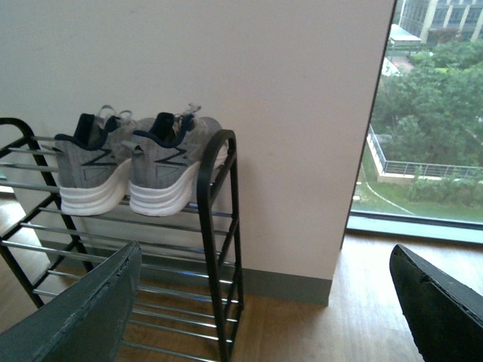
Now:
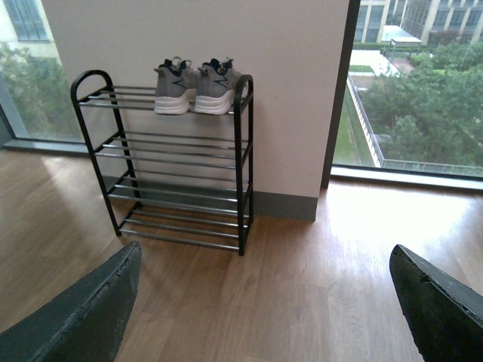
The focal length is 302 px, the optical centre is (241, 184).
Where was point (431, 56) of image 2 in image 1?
[431, 54]
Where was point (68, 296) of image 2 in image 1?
on the gripper
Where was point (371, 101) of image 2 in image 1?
hidden
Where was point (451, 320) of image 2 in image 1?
on the gripper
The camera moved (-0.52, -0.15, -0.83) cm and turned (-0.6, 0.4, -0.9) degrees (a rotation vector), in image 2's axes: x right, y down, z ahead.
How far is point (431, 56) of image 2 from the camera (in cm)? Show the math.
Same point in image 1: (431, 54)
Lens distortion: small
Corrected for the turn = (431, 54) rotated by (0.6, -0.4, 0.9) degrees = (431, 54)
Parallax in y = 54 − 56 = -2 px, too small to triangulate
Estimated depth ≈ 109.1 cm
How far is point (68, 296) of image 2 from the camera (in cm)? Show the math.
Same point in image 1: it moves with the camera, so can't triangulate
Estimated depth ≈ 7.0 cm
